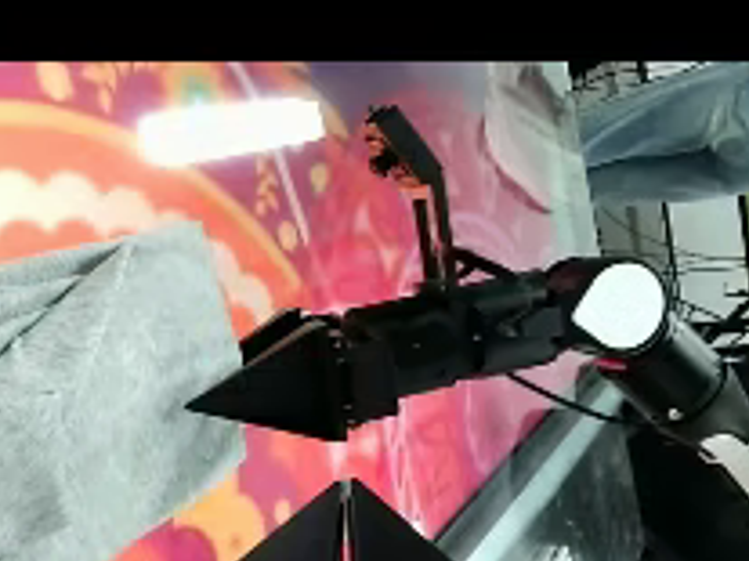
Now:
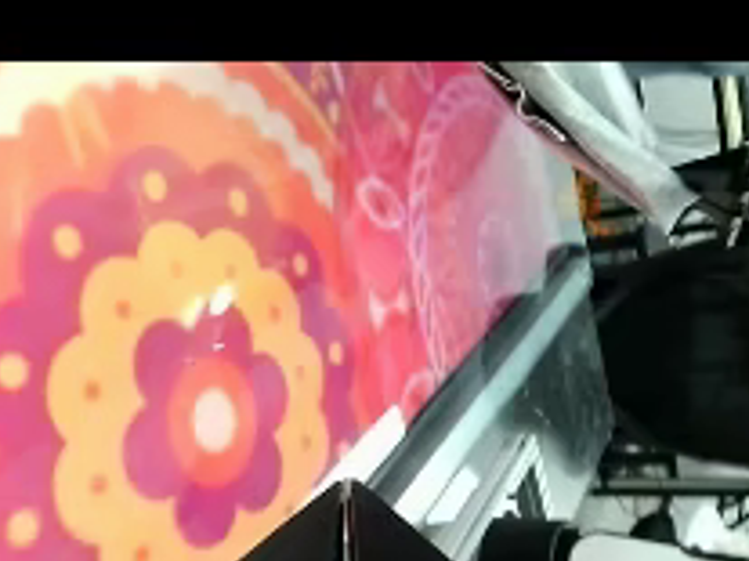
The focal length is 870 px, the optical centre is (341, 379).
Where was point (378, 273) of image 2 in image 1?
hidden
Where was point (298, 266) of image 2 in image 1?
hidden
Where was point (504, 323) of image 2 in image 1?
[538, 434]
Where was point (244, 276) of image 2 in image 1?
hidden
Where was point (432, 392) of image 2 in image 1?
[468, 496]
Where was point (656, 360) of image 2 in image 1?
[685, 483]
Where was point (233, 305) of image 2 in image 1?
hidden
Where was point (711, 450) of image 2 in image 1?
out of view
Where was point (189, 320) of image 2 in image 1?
hidden
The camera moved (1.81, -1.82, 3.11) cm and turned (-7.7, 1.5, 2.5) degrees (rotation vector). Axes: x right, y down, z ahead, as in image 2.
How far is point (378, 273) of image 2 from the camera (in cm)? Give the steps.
In image 1: hidden, so can't triangulate
Depth ≈ 71.9 cm
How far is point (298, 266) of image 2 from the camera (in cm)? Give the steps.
In image 1: hidden, so can't triangulate
Depth ≈ 62.0 cm
